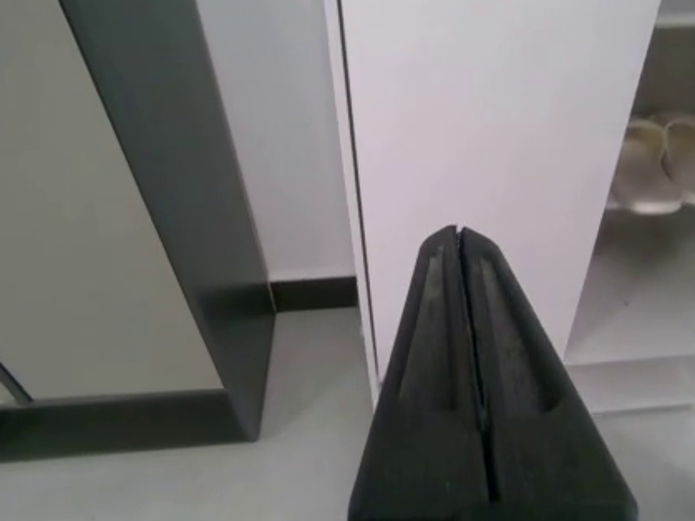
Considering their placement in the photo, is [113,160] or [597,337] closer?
[113,160]

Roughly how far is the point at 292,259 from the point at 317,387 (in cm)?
20.7

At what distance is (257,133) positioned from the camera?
2.444 feet

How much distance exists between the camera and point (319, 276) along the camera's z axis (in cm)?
90.9

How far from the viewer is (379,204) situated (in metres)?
0.501

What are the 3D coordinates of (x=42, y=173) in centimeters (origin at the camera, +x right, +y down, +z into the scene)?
(-25.0, -7.2, 48.2)

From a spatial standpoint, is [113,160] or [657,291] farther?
[657,291]

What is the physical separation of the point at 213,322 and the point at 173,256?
0.116 m

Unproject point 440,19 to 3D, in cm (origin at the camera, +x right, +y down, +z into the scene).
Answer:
(6.8, -17.5, 39.0)

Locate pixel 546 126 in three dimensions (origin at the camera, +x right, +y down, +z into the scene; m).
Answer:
(0.169, -0.113, 0.443)

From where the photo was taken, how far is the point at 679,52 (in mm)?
649

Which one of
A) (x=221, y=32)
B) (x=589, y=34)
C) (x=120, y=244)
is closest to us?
(x=589, y=34)

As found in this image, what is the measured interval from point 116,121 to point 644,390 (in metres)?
0.700

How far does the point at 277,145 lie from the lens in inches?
29.73

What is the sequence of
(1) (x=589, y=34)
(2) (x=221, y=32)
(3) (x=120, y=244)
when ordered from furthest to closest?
(2) (x=221, y=32)
(3) (x=120, y=244)
(1) (x=589, y=34)

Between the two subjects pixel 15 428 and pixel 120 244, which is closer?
pixel 120 244

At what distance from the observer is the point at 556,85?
1.375ft

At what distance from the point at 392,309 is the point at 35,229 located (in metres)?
0.343

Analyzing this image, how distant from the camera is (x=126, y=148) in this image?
466 millimetres

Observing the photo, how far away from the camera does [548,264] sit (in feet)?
1.788

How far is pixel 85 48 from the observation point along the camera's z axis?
413 mm

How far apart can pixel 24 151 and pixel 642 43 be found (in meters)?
0.496

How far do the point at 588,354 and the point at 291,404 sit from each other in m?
0.426
